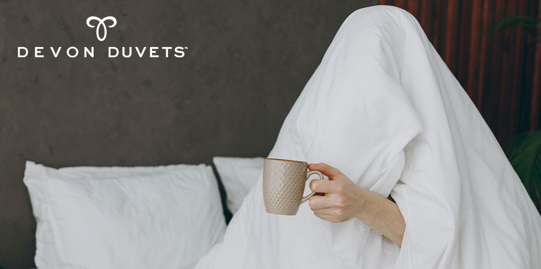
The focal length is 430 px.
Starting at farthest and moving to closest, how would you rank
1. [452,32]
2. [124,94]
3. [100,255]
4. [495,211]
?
[452,32], [124,94], [100,255], [495,211]

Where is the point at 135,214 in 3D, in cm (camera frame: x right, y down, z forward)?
(-49, 29, 158)

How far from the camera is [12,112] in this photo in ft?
5.31

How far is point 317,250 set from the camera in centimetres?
108

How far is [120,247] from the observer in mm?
1506

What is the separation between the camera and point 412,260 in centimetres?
93

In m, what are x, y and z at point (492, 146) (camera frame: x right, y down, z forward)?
(0.55, 0.03, 1.08)

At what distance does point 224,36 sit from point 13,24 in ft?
2.79

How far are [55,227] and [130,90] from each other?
24.5 inches

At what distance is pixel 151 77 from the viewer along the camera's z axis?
187 centimetres

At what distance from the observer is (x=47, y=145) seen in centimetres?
168

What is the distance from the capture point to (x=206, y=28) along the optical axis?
1983 mm

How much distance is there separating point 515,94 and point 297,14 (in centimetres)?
171

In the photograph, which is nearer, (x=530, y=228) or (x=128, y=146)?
(x=530, y=228)

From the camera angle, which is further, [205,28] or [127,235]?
[205,28]

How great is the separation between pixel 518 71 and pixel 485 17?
470 mm

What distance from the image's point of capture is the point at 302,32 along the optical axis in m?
2.22

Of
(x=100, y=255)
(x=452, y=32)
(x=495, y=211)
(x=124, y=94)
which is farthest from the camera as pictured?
(x=452, y=32)

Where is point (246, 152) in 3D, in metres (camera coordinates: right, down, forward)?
(-0.12, 0.09, 2.13)

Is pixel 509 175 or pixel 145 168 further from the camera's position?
pixel 145 168

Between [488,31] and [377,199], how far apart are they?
223 cm

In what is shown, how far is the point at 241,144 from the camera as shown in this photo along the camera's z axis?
2.11 m

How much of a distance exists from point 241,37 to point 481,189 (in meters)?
1.35
